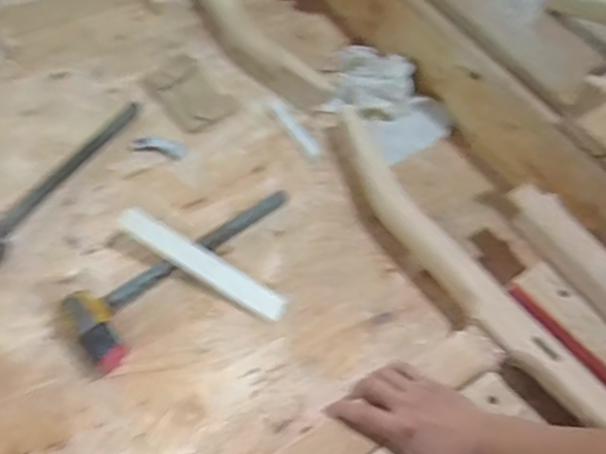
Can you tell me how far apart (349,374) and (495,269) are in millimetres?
251

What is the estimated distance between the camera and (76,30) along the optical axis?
882 mm

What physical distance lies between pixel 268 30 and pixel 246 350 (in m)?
0.57

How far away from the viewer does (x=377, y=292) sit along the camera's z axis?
72.6cm

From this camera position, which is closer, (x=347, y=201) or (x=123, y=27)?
(x=347, y=201)

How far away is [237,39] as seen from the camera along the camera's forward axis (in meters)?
0.88

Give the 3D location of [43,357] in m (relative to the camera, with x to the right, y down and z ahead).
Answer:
(-0.290, 0.147, 0.613)

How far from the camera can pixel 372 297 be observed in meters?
0.72

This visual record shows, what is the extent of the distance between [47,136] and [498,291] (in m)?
0.63

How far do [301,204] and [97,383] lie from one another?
34.6 centimetres

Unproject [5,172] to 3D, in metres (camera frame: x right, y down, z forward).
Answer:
(-0.397, -0.073, 0.731)

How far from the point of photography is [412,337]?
693 mm

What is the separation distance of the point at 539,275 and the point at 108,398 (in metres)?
0.51

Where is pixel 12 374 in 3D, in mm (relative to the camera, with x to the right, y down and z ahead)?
(-318, 161, 599)

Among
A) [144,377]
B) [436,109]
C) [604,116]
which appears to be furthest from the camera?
[436,109]

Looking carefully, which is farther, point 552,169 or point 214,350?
point 552,169

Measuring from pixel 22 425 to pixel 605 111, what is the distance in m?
0.76

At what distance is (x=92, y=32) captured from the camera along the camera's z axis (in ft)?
2.92

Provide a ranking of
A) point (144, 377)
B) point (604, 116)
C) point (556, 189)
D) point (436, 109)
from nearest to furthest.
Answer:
point (144, 377)
point (604, 116)
point (556, 189)
point (436, 109)

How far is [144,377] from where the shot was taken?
628 mm

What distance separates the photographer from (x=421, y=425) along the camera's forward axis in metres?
0.55

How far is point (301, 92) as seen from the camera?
33.98 inches
